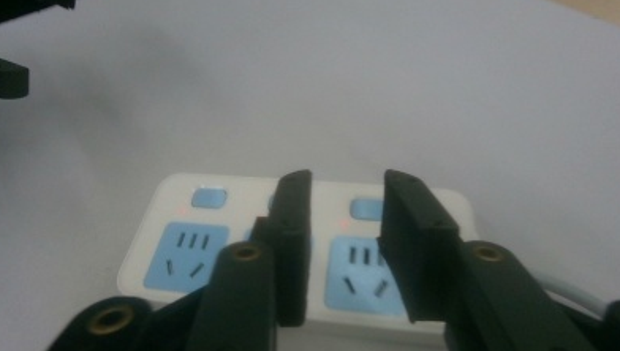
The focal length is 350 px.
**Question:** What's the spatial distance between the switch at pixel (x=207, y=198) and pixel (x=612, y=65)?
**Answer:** ~31.1 cm

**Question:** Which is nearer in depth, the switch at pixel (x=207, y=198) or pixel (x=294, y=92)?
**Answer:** the switch at pixel (x=207, y=198)

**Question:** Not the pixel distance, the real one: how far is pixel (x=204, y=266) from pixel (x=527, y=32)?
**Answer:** ~31.5 cm

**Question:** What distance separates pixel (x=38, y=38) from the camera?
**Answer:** ~34.9 cm

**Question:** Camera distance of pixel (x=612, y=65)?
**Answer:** ~25.7 cm

